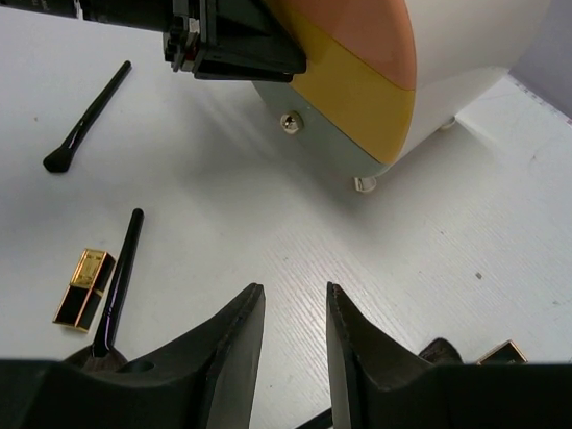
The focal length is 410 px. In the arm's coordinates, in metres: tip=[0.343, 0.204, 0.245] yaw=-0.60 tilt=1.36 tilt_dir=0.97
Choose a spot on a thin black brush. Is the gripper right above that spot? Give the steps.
Thin black brush: pixel (99, 356)
Going straight down, the gripper lands at: (305, 387)
Offset right in the picture ≈ -0.182 m
Offset up in the picture ≈ 0.022 m
Picture right, in the arm's axes = (cos(yaw), sin(yaw)) = (cos(-0.60), sin(-0.60)) = (0.825, -0.565)
Picture up, in the arm's axes = (-sin(yaw), cos(yaw)) = (0.565, 0.825)
Move = offset right * picture right + offset up * picture up = -0.182 * (0.825, -0.565) + 0.022 * (0.565, 0.825) = (-0.138, 0.121) m
Goal = tip + move = (0.343, 0.204) + (-0.138, 0.121) = (0.205, 0.325) m
Length of the move = sqrt((-0.138)^2 + 0.121^2) = 0.184 m
Lined up (within 0.02 m)? 0.184 >= 0.02, so no
